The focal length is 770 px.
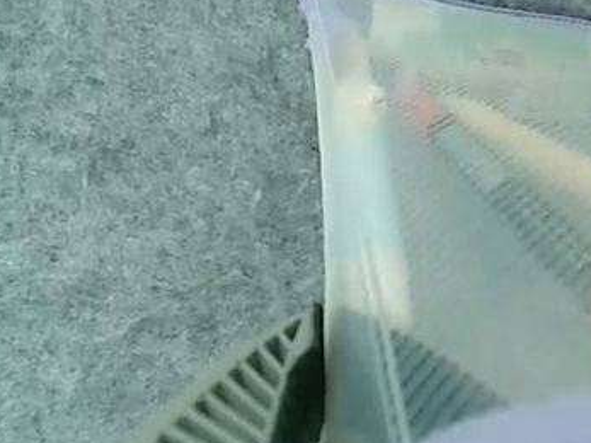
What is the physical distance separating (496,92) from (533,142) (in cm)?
1.8

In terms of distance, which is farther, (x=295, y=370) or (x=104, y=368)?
(x=104, y=368)

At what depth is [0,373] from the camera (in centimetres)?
24.2

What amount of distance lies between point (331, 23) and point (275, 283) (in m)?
0.081

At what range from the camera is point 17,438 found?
0.803ft

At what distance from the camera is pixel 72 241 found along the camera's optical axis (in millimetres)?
237

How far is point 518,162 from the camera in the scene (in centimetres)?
19.7

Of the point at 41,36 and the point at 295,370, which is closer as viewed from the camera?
the point at 295,370

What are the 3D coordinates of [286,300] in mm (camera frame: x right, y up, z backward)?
(-3, -25, -246)

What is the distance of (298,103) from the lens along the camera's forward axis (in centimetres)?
22.9

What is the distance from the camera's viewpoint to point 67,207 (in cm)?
23.5

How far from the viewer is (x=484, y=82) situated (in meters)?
0.209

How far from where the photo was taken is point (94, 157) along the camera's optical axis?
0.232m

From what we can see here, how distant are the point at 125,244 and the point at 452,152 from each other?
10.4 centimetres

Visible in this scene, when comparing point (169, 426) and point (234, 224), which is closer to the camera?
point (169, 426)

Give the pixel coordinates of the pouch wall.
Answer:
(559, 241)

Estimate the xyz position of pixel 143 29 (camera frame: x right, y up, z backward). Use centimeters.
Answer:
(-4.2, 5.4, -22.3)

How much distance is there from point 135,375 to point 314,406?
0.132 m
